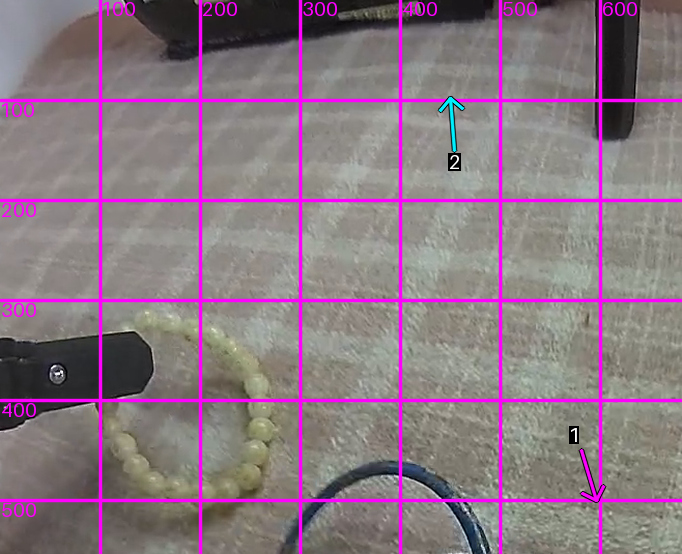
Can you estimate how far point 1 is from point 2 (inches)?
7.7 inches
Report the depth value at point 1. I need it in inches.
5.6 inches
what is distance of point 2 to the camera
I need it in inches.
11.0 inches
